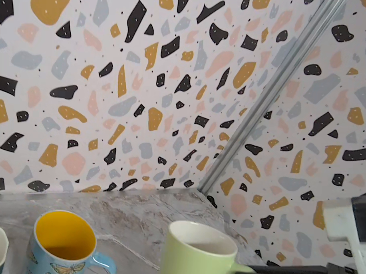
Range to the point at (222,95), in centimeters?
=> roughly 76.2 cm
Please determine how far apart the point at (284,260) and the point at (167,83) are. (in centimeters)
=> roughly 54.7 cm
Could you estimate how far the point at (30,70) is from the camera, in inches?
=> roughly 15.8 in
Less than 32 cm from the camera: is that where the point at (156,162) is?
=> no
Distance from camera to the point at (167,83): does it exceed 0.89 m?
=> no
